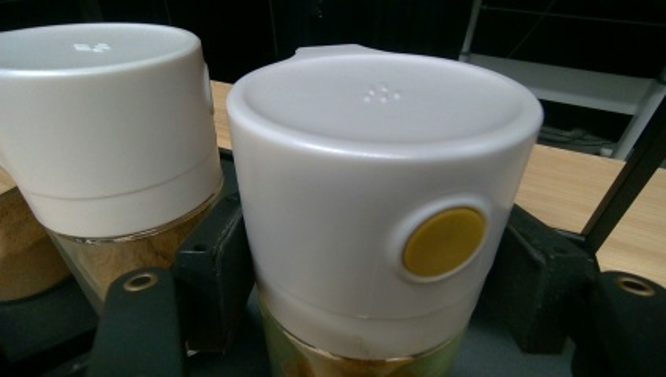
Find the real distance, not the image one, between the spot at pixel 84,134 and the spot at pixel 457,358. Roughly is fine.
16 centimetres
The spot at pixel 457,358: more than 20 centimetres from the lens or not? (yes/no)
No
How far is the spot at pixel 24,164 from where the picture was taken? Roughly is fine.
8 centimetres
